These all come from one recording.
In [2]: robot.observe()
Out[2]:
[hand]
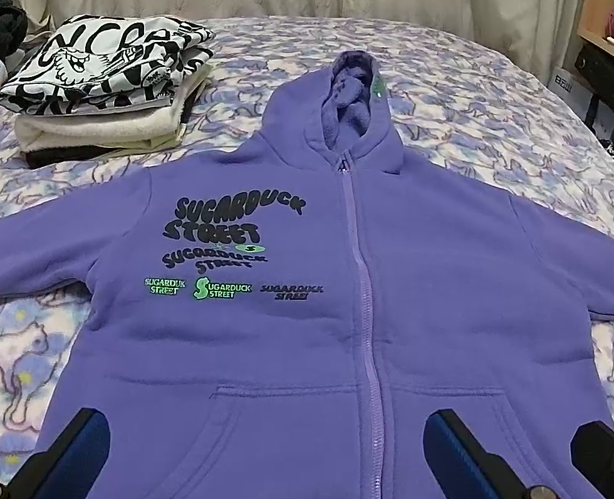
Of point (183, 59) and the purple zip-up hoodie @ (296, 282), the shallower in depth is the purple zip-up hoodie @ (296, 282).
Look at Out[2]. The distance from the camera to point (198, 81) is 62.7 cm.
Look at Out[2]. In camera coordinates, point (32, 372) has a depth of 26.2 cm.
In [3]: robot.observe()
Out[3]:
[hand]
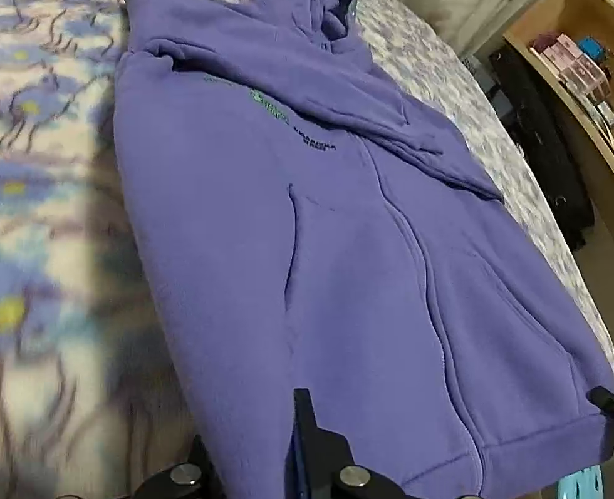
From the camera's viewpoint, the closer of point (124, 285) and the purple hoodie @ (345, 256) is point (124, 285).
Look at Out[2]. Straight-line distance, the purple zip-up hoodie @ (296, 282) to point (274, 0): 127.2 cm.
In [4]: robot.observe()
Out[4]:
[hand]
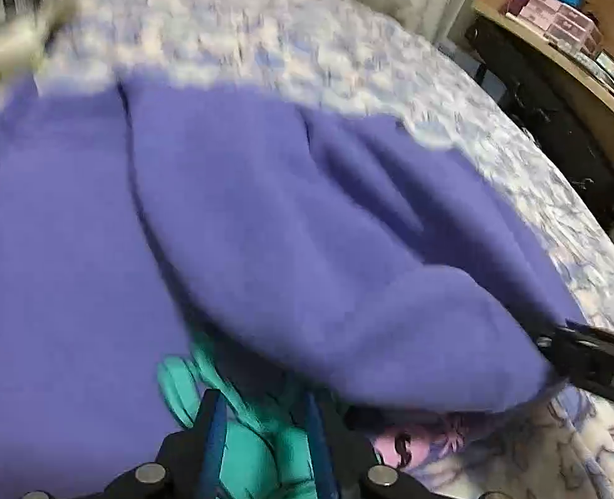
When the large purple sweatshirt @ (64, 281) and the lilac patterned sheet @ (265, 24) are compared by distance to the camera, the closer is the large purple sweatshirt.
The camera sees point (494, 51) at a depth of 108.8 cm.
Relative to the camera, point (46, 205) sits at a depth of 17.4 cm.
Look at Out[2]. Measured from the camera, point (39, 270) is 31.3 cm away.
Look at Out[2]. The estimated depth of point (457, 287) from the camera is 35.4 cm.
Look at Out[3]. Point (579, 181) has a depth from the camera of 108.9 cm.
